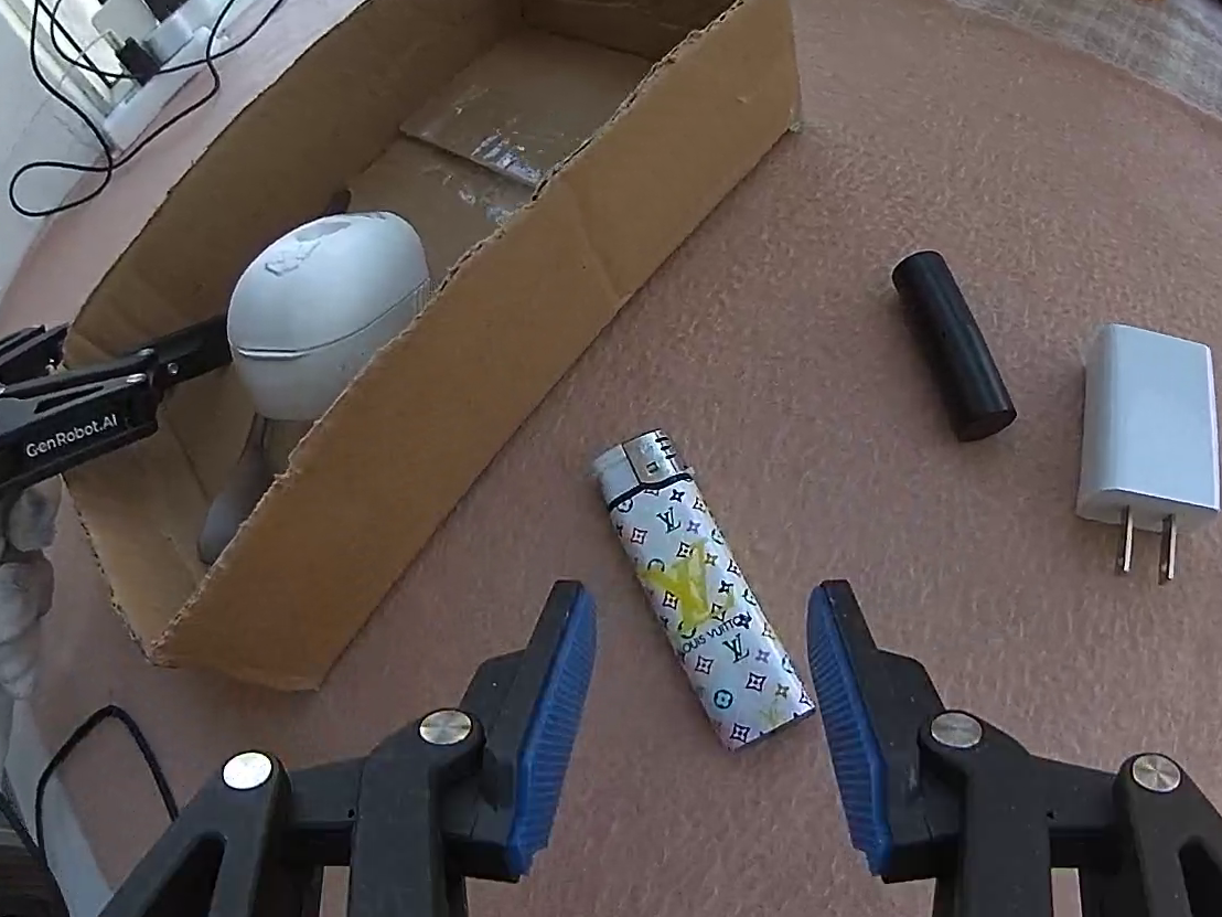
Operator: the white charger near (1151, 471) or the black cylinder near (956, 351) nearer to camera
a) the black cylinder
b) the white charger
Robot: b
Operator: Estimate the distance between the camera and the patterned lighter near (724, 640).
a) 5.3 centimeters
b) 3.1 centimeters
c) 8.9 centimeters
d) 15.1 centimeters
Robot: d
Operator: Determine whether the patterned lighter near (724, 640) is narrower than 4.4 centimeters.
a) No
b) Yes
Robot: b
